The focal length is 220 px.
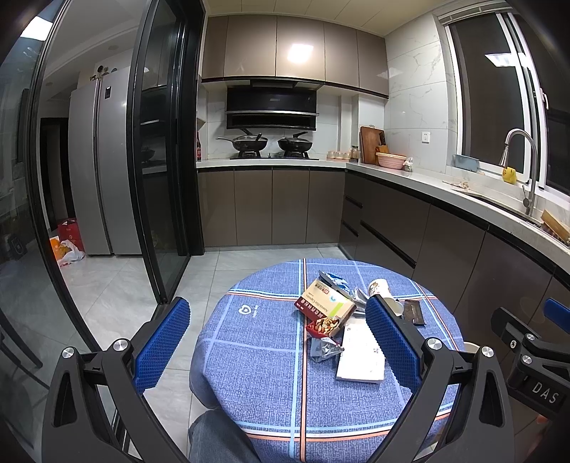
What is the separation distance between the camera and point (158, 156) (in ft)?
3.698

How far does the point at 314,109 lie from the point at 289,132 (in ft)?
1.132

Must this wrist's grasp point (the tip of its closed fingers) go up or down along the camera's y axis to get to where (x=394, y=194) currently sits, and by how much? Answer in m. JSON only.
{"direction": "up", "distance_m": 0.285}

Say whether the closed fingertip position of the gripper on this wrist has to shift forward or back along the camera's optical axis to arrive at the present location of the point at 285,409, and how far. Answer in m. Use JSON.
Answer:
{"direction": "forward", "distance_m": 0.103}

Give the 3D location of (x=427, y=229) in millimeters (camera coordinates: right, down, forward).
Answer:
(677, -45, 840)

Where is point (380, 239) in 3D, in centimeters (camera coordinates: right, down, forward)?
(62.9, 0.1, 127.0)

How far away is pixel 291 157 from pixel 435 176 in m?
1.215

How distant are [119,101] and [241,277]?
1762mm

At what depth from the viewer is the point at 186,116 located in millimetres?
1357

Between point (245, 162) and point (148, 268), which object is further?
point (245, 162)

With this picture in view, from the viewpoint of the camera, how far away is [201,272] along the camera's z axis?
61.94 inches

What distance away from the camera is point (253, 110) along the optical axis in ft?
5.747

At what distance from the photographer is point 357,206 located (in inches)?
61.29

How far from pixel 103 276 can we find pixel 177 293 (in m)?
0.816

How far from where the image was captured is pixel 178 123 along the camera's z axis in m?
1.351

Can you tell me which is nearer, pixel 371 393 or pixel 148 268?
pixel 371 393

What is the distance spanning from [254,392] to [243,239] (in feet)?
5.444

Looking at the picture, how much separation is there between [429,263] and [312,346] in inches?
31.76

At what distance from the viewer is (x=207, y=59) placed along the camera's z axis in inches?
53.19

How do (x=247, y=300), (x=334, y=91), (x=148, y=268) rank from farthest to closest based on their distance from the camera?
(x=334, y=91) > (x=148, y=268) > (x=247, y=300)

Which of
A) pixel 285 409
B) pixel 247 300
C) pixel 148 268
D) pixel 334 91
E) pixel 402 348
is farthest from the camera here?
pixel 334 91

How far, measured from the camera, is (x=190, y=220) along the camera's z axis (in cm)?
168.1

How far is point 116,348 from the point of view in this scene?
0.193 ft

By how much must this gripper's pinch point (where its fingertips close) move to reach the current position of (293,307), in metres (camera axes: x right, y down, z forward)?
(0.030, 0.111, 0.321)

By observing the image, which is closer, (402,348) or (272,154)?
(402,348)

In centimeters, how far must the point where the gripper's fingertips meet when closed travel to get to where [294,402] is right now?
22.6

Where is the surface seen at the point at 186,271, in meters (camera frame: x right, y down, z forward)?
(-0.726, 0.247, 1.584)
